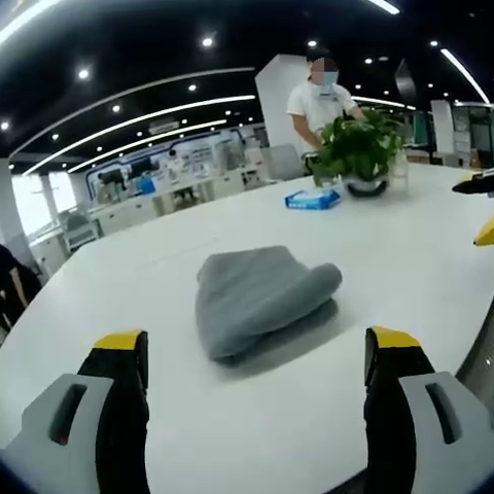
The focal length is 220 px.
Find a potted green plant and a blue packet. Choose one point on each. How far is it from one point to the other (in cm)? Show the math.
Potted green plant: at (359, 153), depth ≈ 58.5 cm
Blue packet: at (311, 199), depth ≈ 67.3 cm
Offset in the image plane ≈ 20.2 cm
Depth offset = 67.3 − 58.5 = 8.8 cm
Straight-line distance = √(offset in the image plane² + depth offset²) = √(20.2² + 8.8²) = 22.0 cm
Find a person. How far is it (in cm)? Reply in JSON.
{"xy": [321, 98], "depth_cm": 134.5}
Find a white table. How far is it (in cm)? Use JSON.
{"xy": [398, 247], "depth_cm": 35.5}
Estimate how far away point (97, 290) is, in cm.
44.1
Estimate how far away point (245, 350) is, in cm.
23.2
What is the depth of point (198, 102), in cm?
424.9
